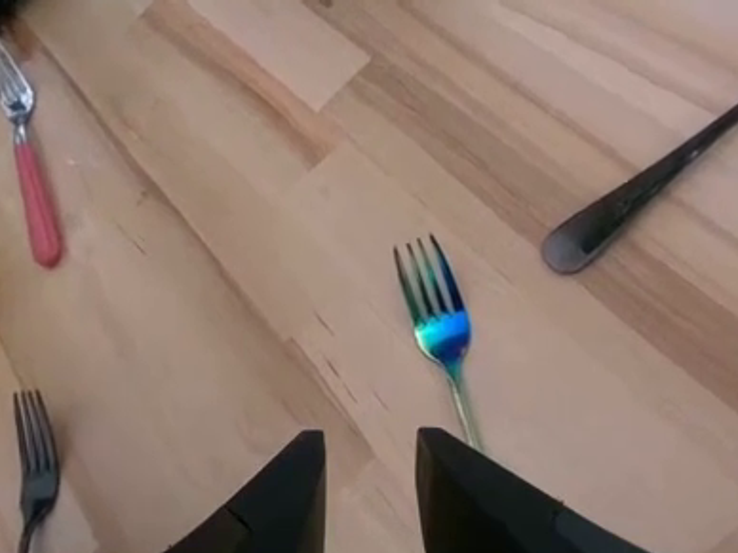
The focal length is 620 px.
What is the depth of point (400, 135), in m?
0.309
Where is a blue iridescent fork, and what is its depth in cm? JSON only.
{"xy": [434, 303], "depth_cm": 27.2}
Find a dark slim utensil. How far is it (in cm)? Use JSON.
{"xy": [586, 234], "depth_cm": 25.6}
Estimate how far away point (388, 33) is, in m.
0.331
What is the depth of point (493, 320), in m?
0.264
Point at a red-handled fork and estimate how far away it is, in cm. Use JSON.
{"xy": [16, 95], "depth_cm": 44.0}
